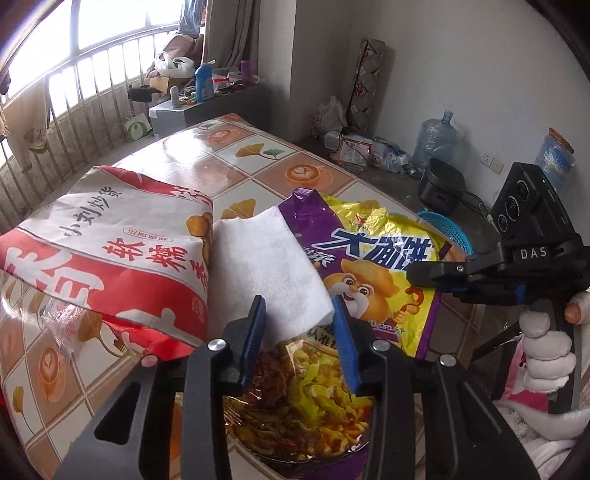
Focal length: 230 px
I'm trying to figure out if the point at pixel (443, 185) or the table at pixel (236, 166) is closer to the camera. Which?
The table.
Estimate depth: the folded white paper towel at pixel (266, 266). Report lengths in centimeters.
About 13.8 cm.
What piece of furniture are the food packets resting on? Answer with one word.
Table
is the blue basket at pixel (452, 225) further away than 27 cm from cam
Yes.
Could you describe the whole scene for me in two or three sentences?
A white cloth lies among colourful food packets on a tile-patterned table, with black gripper jaws reaching in from the bottom. On the right, a gloved hand holds another black gripper device. Behind the table are a railing by a bright window, large water bottles and assorted household items.
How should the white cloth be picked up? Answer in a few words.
Gently pinch a raised fold
